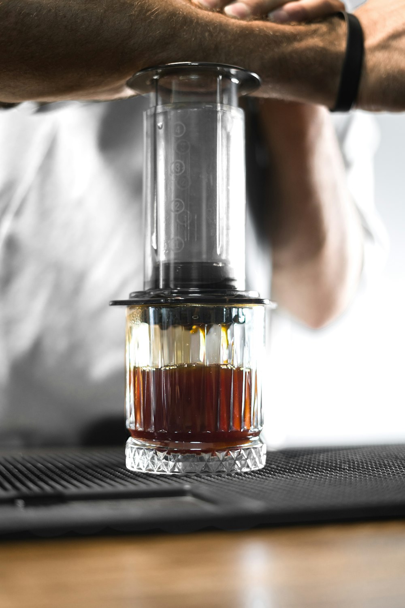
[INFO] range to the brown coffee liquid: 60.2 centimetres
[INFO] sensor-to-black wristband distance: 69.2 centimetres
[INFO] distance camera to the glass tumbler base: 59.6 centimetres
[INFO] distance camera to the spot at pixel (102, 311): 92.1 centimetres
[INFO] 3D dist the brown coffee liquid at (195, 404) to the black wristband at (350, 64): 25.9 centimetres
